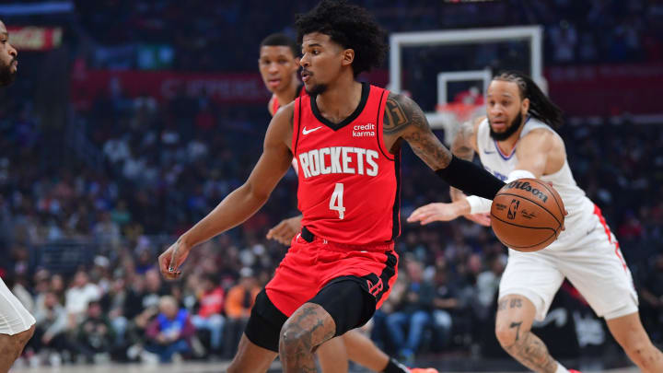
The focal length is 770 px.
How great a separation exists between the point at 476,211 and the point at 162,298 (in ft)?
25.6

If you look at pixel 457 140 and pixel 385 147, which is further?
pixel 457 140

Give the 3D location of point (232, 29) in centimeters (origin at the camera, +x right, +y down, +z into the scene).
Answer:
(-248, -393, 1936)

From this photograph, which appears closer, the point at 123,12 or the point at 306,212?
the point at 306,212

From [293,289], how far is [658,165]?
42.5 ft

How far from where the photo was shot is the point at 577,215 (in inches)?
197

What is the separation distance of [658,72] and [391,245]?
44.4 ft

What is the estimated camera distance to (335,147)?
147 inches

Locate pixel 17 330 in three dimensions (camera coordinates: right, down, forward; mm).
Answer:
(-1520, 694, 3730)

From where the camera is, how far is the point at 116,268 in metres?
13.2

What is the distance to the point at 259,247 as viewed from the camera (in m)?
13.2

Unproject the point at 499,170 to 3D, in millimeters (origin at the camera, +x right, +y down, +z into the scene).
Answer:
(1139, -106, 5230)

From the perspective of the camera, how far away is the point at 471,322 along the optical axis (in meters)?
10.4

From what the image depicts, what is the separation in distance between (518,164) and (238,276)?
8.41m

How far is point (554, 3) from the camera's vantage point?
16.6 m

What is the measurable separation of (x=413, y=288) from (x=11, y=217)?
29.6 ft

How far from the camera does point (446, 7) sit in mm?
13844

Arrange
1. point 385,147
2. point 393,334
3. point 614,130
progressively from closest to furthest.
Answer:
point 385,147 → point 393,334 → point 614,130

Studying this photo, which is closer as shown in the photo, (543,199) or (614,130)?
(543,199)

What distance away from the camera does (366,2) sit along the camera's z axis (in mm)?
17844

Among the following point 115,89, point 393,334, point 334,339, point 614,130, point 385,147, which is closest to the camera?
point 385,147

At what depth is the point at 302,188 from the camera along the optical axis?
3920 millimetres

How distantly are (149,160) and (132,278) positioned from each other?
5.98m
